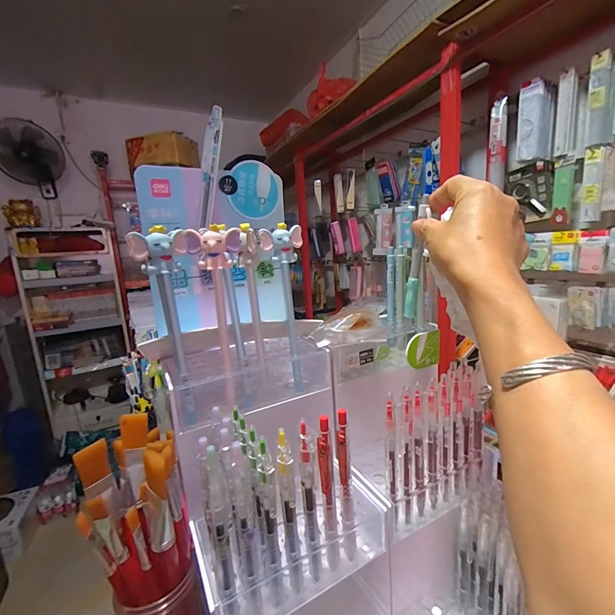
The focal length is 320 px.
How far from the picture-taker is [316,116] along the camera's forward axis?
1738 millimetres

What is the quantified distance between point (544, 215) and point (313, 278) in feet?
4.945

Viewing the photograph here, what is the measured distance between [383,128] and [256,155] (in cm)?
108.4

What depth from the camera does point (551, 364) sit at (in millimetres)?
166

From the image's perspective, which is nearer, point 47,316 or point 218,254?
point 218,254

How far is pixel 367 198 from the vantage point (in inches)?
70.92

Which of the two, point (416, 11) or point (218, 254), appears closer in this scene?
point (218, 254)

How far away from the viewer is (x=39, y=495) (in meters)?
1.760

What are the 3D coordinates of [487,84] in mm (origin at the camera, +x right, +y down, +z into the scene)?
(693, -856, 1222)

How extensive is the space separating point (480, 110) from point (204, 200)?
4.694 ft

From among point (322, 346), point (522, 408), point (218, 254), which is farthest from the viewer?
point (322, 346)

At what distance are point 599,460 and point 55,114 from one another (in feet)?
9.514

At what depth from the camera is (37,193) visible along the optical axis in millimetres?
2050

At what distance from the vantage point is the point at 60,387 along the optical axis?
2174mm

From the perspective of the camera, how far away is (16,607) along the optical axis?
4.422 ft

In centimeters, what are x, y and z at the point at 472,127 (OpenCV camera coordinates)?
(68.4, -74.6, 131.7)

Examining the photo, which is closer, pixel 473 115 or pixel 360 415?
pixel 360 415

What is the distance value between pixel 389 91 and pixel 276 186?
50.61 inches

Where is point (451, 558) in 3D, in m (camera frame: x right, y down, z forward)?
(0.147, 0.255, 0.323)

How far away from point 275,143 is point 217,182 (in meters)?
2.171

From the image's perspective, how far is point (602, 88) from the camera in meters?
0.860

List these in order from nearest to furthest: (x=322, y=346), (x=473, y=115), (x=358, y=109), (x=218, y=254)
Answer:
(x=218, y=254) < (x=322, y=346) < (x=473, y=115) < (x=358, y=109)

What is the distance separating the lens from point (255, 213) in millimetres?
343
